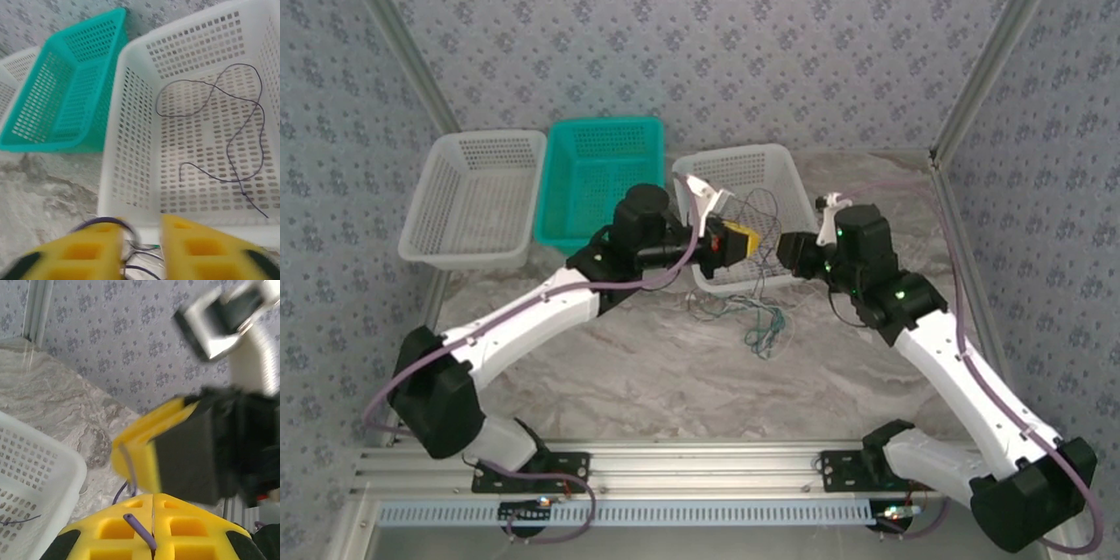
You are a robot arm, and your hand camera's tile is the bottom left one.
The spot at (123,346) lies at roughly 64.8 cm from the camera.
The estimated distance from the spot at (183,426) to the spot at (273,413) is 4.6 cm.
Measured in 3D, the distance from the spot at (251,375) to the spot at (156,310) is 49.5 cm.
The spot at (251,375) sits 14.1 cm from the camera.
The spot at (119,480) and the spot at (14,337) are 51.4 cm apart.
